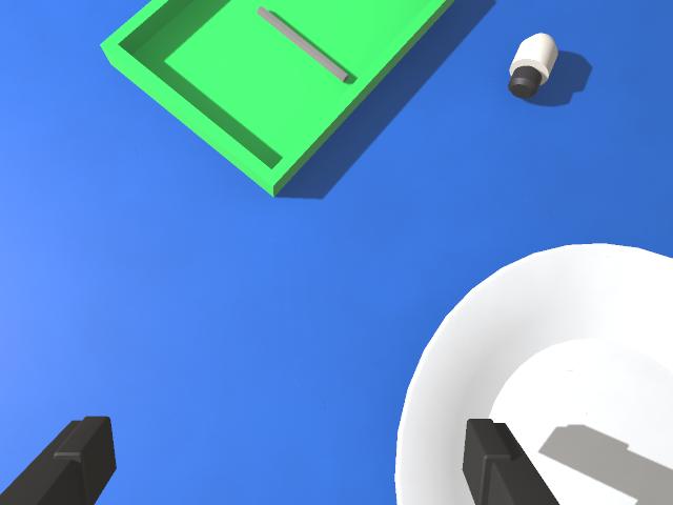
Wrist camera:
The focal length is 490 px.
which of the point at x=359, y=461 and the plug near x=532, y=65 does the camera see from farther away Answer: The plug near x=532, y=65
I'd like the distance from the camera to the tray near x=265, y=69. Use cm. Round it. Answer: About 28 cm
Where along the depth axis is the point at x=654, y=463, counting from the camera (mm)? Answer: About 255 mm
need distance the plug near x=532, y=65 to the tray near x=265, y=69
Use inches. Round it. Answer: About 6 in
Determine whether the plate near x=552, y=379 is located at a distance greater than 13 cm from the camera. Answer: Yes
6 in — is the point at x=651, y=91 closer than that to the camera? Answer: No
